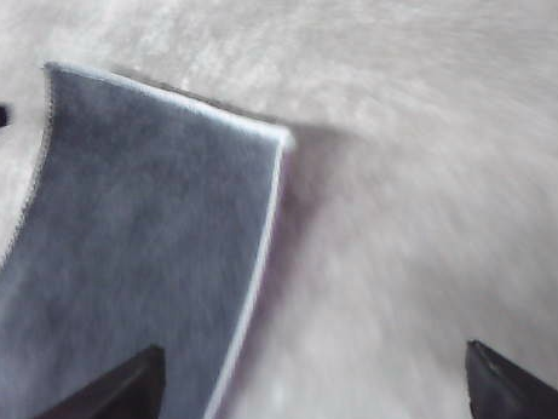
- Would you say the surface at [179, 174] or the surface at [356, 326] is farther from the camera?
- The surface at [179, 174].
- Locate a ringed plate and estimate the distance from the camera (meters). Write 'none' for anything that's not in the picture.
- none
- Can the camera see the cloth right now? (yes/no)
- Yes.
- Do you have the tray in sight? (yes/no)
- No.
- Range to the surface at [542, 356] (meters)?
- 0.153 m.
